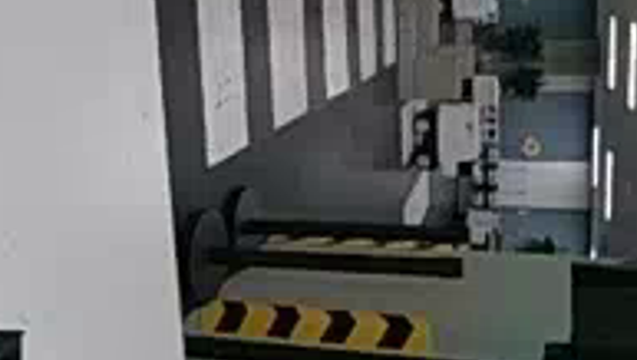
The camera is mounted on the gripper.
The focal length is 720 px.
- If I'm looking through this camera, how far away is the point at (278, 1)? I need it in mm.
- Roughly 3227 millimeters.
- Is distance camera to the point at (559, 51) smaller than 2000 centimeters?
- Yes.
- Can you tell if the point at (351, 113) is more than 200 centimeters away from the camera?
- Yes.
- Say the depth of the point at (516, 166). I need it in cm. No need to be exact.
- Depth: 1341 centimeters.
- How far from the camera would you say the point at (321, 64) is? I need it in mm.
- 3966 millimeters.
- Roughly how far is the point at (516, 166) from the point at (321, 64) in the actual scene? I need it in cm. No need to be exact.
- It comes to 1012 centimeters.
